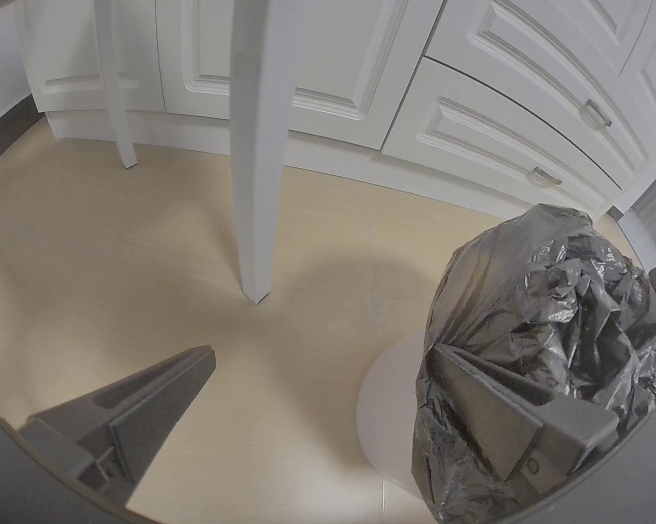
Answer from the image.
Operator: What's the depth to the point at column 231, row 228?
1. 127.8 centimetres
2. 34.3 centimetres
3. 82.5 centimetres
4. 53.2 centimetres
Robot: 2
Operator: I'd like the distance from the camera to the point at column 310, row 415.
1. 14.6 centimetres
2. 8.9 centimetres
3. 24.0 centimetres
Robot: 3
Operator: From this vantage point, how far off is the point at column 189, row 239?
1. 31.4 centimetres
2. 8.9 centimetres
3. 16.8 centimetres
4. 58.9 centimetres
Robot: 1
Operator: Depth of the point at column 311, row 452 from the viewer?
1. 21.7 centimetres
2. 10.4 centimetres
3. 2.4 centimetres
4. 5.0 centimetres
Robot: 1
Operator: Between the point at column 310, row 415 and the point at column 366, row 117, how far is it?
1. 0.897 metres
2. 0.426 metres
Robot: 2
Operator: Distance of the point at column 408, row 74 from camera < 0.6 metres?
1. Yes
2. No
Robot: 1
